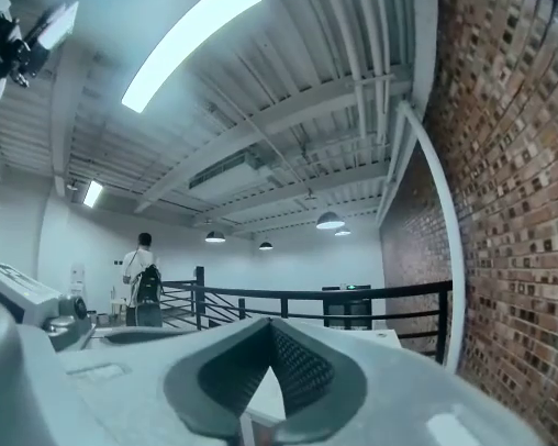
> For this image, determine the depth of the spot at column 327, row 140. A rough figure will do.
2.3m.
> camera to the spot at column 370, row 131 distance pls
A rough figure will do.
1.9m.
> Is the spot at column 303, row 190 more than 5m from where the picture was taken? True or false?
False.
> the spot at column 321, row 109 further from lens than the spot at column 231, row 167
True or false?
False.
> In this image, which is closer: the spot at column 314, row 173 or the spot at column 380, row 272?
The spot at column 314, row 173.
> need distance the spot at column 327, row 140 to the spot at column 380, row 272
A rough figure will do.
5.2m.
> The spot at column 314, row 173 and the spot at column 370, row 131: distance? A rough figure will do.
1.5m.
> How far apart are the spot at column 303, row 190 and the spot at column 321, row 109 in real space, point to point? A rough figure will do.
2.1m.
